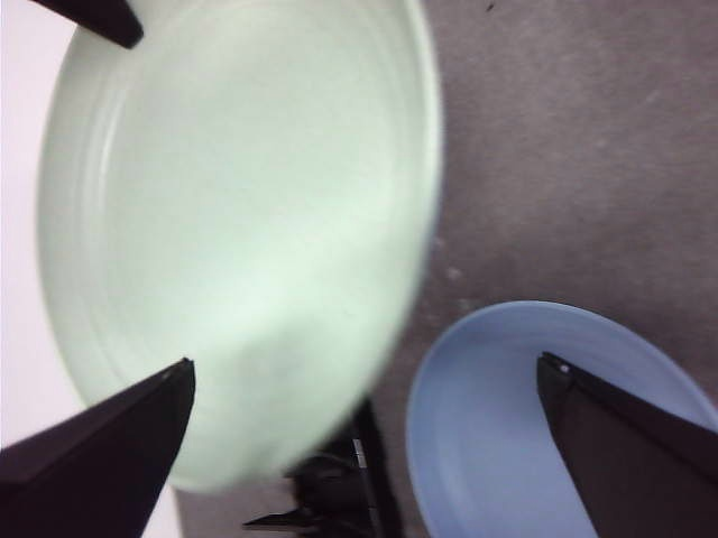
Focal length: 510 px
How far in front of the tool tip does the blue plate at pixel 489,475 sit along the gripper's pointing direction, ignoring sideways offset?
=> 15.0 centimeters
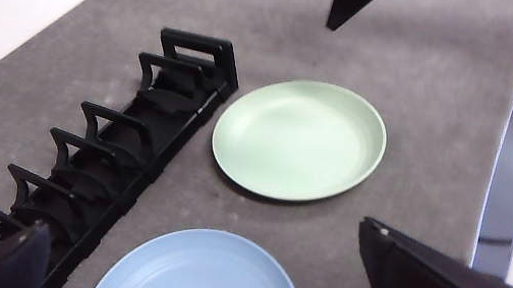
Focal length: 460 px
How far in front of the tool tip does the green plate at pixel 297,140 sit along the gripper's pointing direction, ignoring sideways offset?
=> 41.6 centimeters
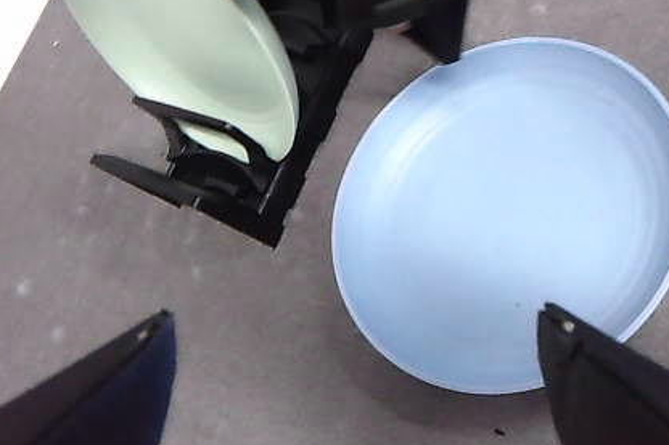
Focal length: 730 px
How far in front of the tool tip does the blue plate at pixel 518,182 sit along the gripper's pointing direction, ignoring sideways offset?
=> 26.2 centimeters
